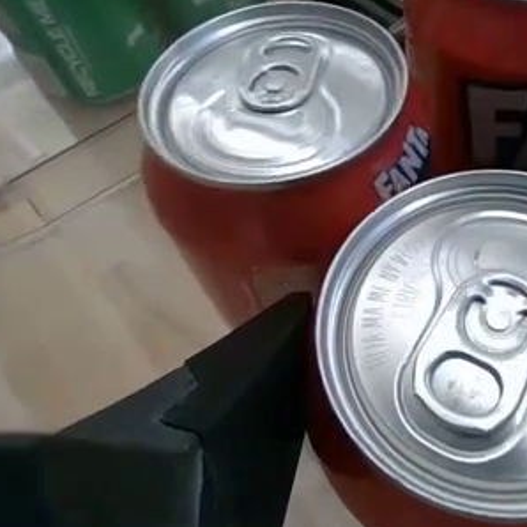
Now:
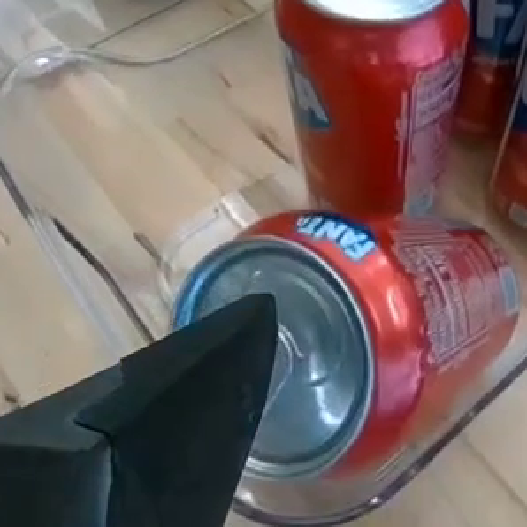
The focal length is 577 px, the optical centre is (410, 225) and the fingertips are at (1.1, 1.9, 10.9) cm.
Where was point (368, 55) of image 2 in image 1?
[261, 238]
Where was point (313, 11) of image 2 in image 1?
[180, 175]
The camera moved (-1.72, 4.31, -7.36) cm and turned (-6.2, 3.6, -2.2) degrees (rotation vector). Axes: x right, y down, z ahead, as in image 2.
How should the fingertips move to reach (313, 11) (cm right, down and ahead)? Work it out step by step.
Match in image 1: (180, 175)
Lens distortion: small
Corrected for the turn = (180, 175) rotated by (6.2, -3.6, 2.2) degrees = (136, 99)
Parallax in x = 136 - 313 = -177 px
Pixels from centre = 136 - 410 = -274 px
Depth = (focal length · move right - pixels from centre · move ahead) / parallax = (577 · (-1.72) - (-274) · (-7.36)) / (-177) = (-992.44 - 2016.64) / (-177) = -3009.08 / (-177) = 17.0 cm
Right of the camera = (x - centre x) · depth / focal length = (313 - 410) · 17.0 / 577 = -2.9 cm
Down from the camera = (y - centre y) · depth / focal length = (11 - 225) · 17.0 / 577 = -6.3 cm
From the fingertips = (right, down, depth) - fingertips = (-2.9, -6.3, 17.0) - (1.1, 1.9, 10.9) = (-4.0, -8.2, 6.1) cm
Between the fingers? no
